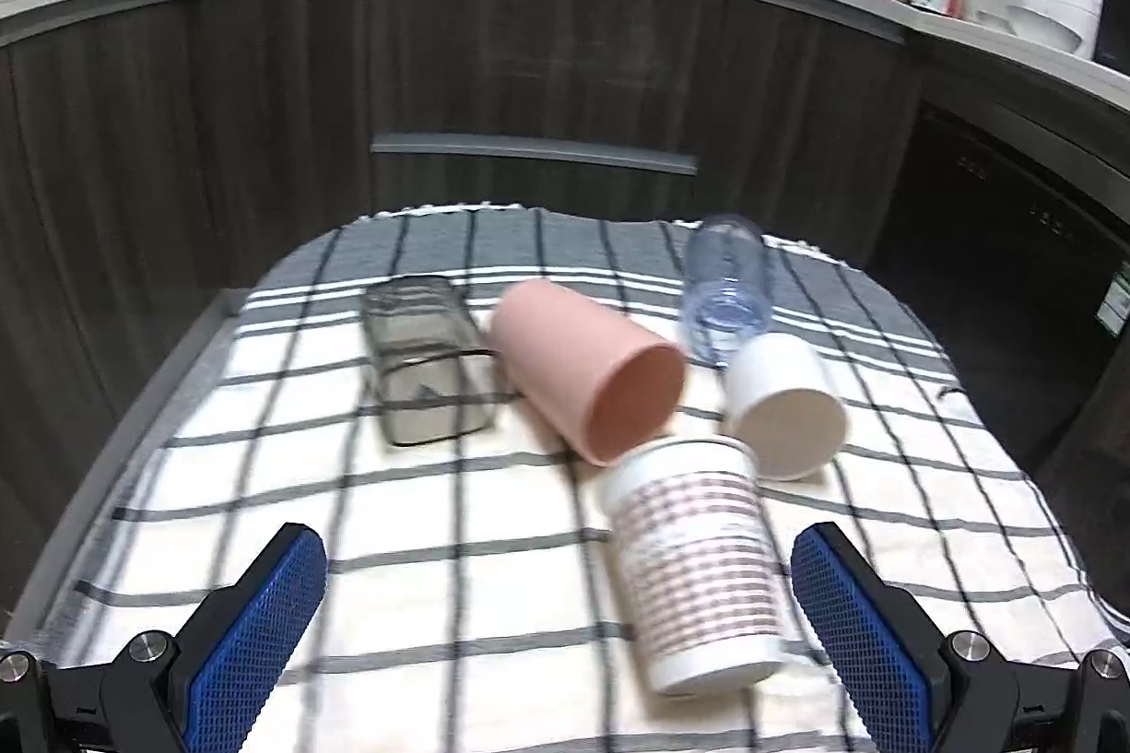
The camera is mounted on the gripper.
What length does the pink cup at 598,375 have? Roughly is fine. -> Approx. 115 mm
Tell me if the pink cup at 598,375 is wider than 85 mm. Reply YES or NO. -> NO
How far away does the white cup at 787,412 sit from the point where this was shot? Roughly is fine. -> Approx. 275 mm
